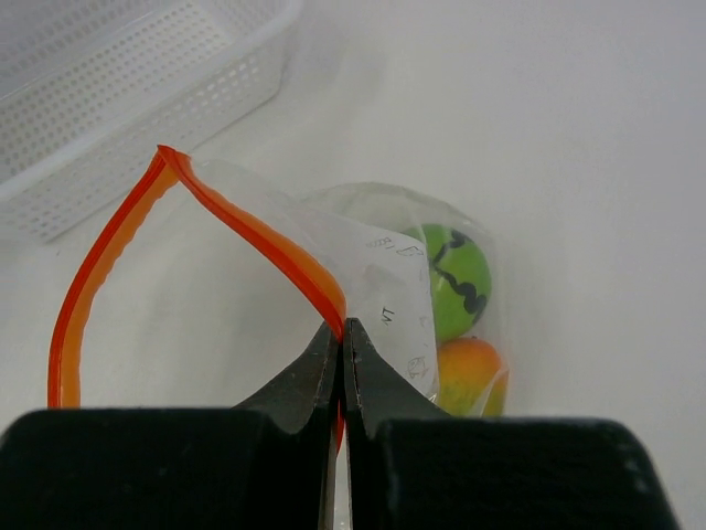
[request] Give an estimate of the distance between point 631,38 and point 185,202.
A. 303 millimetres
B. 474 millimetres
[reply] B.
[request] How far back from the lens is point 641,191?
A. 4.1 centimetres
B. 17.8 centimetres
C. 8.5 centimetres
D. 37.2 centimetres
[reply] D.
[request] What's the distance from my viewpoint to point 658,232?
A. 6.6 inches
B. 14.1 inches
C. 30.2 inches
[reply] B.
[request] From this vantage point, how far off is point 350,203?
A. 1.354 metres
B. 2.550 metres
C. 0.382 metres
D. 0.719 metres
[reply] C.
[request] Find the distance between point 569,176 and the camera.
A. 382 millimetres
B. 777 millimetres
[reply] A.
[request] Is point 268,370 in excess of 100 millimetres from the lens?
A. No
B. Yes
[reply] B.
